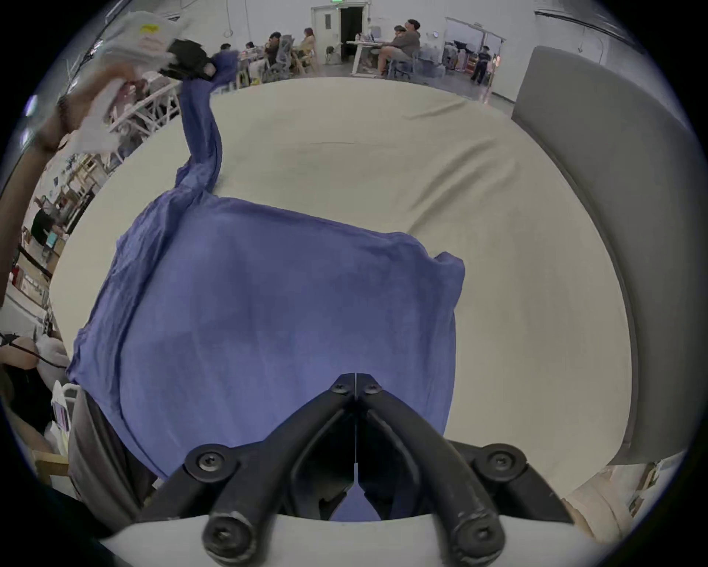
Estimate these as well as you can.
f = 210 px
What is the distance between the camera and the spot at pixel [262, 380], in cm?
16.7 cm

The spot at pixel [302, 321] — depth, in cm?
19.2 cm

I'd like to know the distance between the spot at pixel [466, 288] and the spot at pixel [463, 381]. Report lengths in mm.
102 mm

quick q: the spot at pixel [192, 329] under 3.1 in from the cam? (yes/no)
No

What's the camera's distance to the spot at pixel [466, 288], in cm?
21.3 cm

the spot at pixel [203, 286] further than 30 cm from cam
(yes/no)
No

